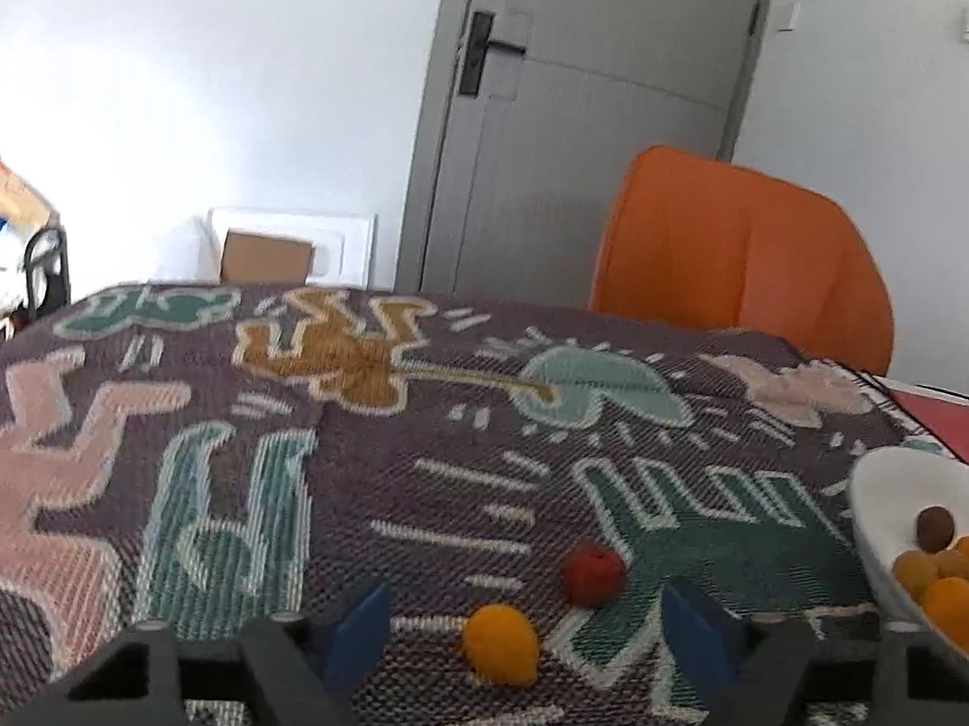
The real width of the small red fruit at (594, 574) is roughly 2.4 centimetres.
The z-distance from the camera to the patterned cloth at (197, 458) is 24.6 centimetres.
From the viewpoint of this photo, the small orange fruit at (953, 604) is 20.8 centimetres away.
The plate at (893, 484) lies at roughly 30.0 centimetres from the camera.
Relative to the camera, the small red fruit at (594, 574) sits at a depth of 22.0 centimetres.
